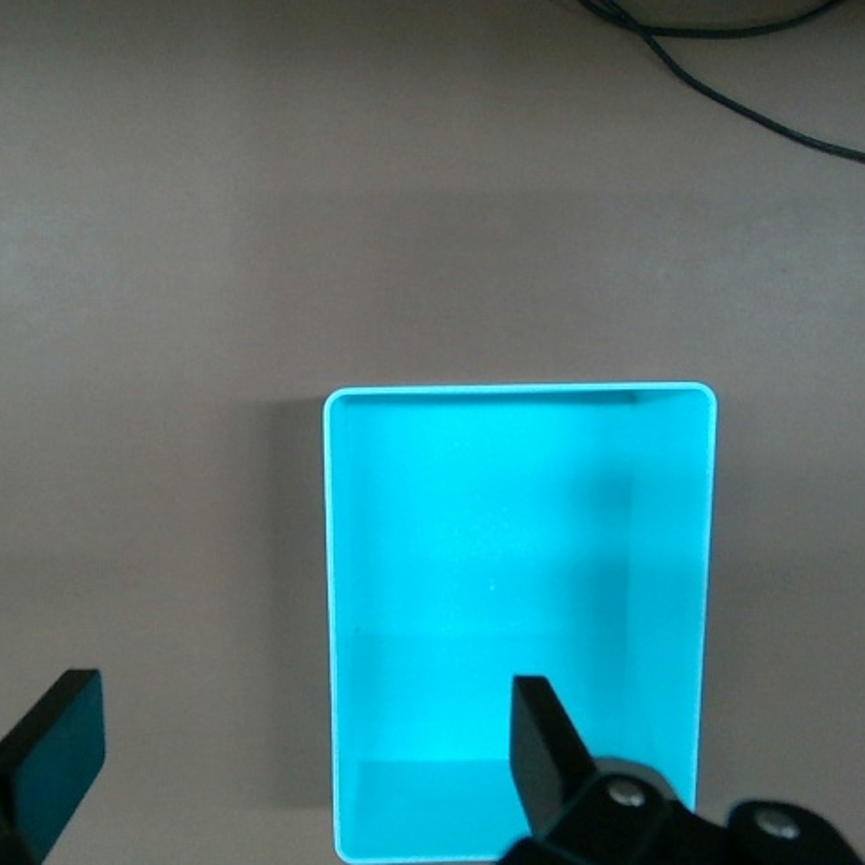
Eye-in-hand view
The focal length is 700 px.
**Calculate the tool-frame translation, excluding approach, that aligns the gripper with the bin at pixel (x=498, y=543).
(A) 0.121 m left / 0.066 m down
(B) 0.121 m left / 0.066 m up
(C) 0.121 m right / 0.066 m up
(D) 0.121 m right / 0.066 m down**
(D) 0.121 m right / 0.066 m down

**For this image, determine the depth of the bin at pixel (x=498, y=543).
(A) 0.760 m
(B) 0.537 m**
(B) 0.537 m

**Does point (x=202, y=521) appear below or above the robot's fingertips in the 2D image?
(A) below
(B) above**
(B) above

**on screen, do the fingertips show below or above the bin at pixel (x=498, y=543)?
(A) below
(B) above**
(A) below

